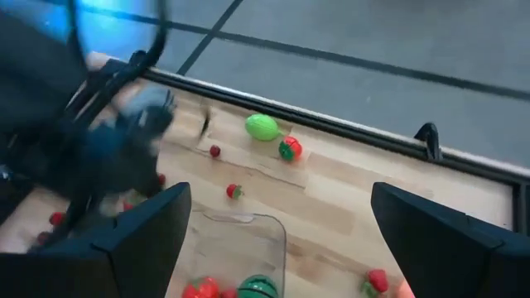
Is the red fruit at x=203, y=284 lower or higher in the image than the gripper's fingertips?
lower
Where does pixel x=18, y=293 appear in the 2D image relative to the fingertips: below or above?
below
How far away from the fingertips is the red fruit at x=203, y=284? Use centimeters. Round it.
36 centimetres
